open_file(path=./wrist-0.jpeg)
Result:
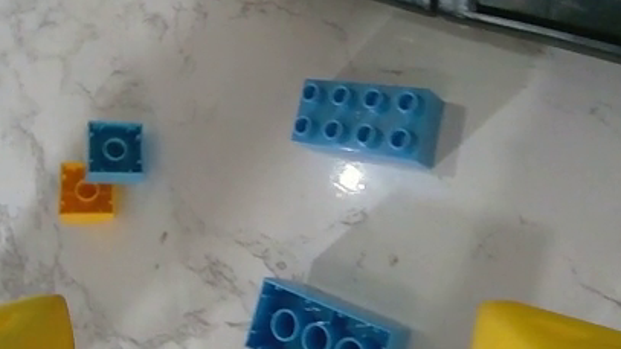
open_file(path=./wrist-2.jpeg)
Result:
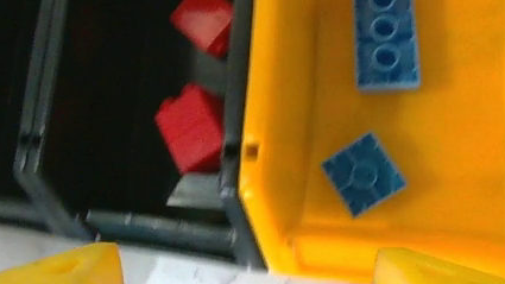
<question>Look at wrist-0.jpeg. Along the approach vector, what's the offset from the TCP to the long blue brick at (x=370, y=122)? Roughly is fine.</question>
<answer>0.17m</answer>
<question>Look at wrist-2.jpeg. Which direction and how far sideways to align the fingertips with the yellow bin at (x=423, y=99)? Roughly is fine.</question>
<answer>0.09m to the right</answer>
